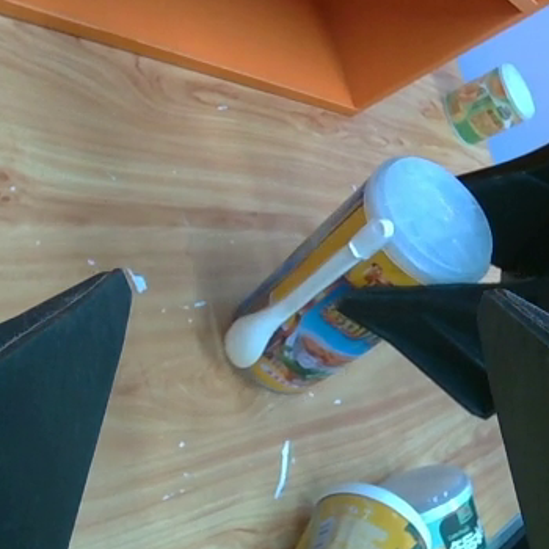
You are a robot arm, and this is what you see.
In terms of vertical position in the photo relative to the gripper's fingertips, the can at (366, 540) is further down.
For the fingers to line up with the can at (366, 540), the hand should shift 3.2 cm right.
